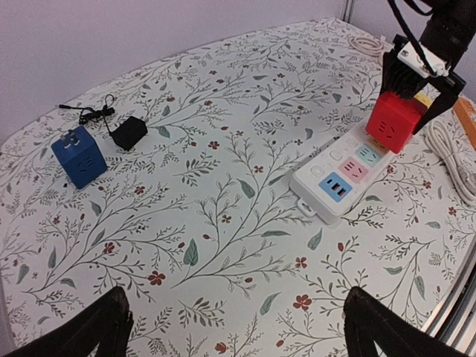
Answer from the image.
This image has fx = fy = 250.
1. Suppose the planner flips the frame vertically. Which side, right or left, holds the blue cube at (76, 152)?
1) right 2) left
2)
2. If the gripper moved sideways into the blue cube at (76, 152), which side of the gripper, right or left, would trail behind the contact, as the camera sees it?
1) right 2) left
1)
